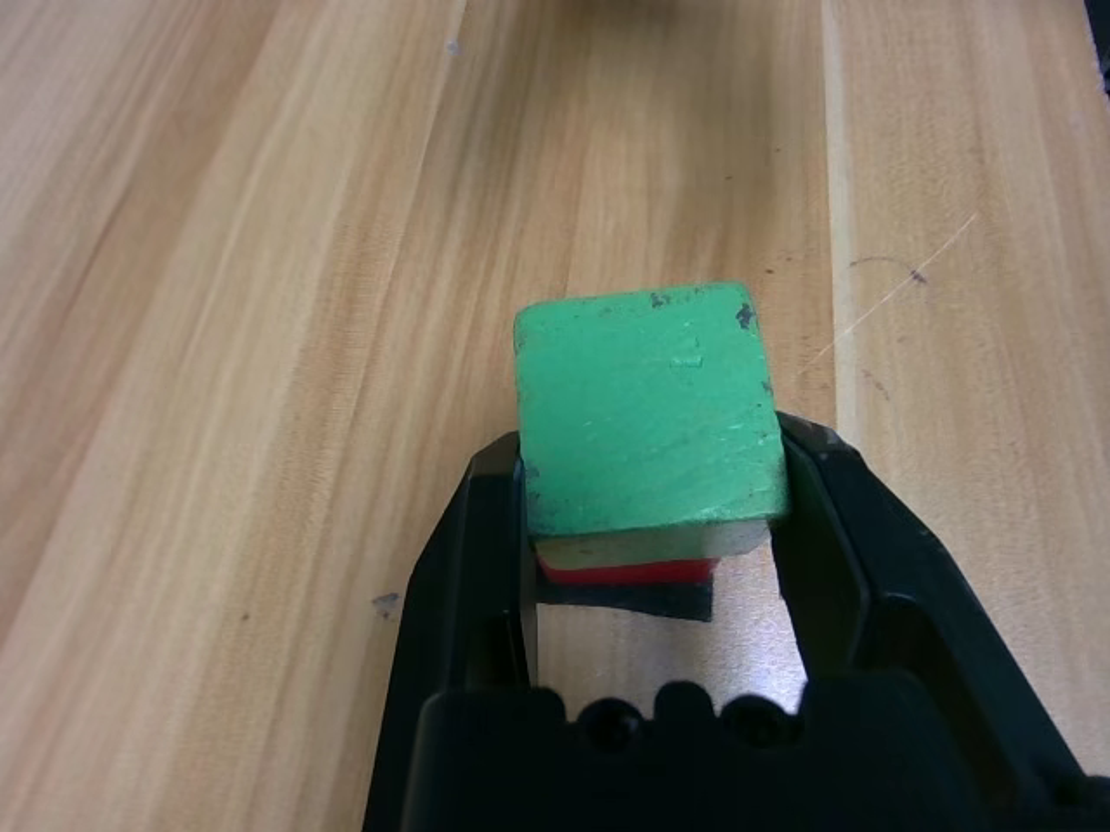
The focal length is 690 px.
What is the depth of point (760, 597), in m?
0.176
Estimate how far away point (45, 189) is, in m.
0.246
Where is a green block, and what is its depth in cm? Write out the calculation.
Position in the image: (649, 425)
Edges: (521, 441), (775, 413)
Span in pixels = √((775 − 521)² + (441 − 413)²) = 256 px
Physical span ≈ 4.2 cm
Depth = focal length × physical span / span in pixels = 690 × 4.2 / 256 = 11.3 cm
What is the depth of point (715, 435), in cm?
11.2
